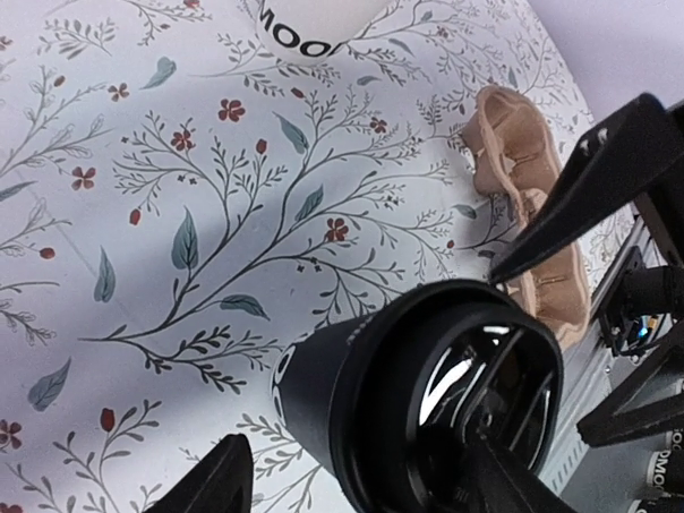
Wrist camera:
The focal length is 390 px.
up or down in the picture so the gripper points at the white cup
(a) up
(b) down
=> a
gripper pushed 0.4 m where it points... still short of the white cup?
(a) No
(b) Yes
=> a
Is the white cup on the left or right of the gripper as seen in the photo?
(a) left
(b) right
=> a
